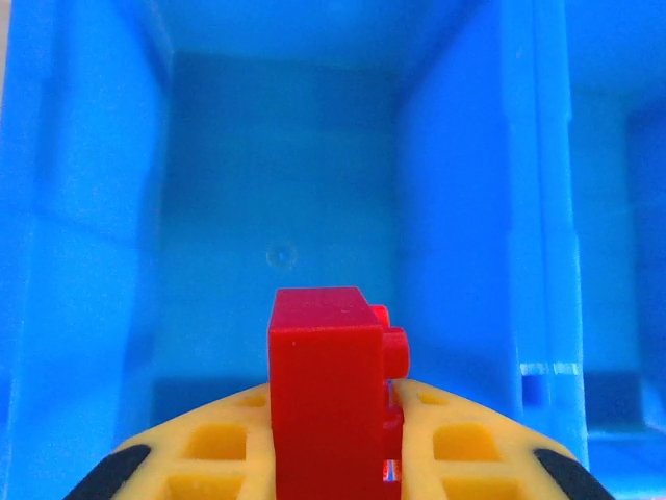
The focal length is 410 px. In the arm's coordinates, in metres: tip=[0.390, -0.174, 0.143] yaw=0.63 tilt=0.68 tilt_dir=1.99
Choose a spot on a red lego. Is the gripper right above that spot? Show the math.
Red lego: pixel (324, 385)
Spot straight below the gripper: (337, 377)
Offset right in the image ~ -0.008 m
Offset up in the image ~ 0.003 m
Image right, in the arm's axes = (cos(yaw), sin(yaw)) = (cos(0.63), sin(0.63)) = (0.808, 0.589)
Image up, in the arm's axes = (-sin(yaw), cos(yaw)) = (-0.589, 0.808)
Move = offset right * image right + offset up * image up = -0.008 * (0.808, 0.589) + 0.003 * (-0.589, 0.808) = (-0.008, -0.002) m
Goal = tip + move = (0.390, -0.174) + (-0.008, -0.002) = (0.382, -0.176) m
Distance to move = sqrt((-0.008)**2 + (-0.002)**2) = 0.008 m
Lined up (within 0.02 m)? 0.008 < 0.02, so yes
